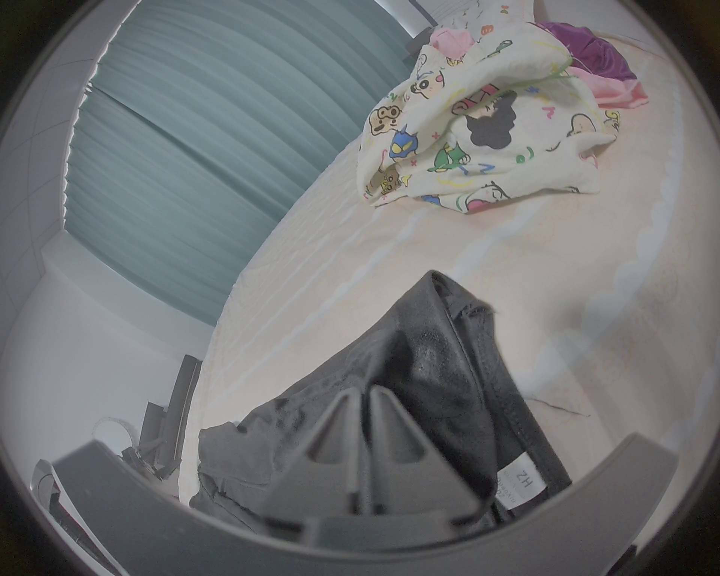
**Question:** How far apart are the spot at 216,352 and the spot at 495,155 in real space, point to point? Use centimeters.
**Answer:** 90.2 centimeters

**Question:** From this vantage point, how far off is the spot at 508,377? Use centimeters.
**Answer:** 7.2 centimeters

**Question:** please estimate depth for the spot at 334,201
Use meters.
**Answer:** 0.423 meters

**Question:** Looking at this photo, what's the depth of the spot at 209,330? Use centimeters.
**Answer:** 200.0 centimeters

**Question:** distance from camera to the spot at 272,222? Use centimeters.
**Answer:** 143.6 centimeters

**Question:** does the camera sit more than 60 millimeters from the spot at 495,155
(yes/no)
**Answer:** Yes

